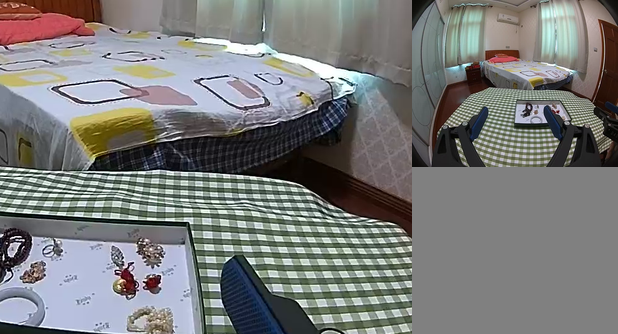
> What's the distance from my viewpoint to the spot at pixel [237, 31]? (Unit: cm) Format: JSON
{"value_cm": 199.6}
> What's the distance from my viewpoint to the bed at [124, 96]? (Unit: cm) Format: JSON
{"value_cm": 97.8}
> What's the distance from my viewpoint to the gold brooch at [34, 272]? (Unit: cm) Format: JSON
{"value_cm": 42.9}
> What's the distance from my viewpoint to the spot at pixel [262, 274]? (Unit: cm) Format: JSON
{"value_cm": 50.9}
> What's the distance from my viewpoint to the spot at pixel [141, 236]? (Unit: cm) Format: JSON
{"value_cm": 53.2}
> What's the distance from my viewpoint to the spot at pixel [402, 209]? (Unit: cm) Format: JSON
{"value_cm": 171.1}
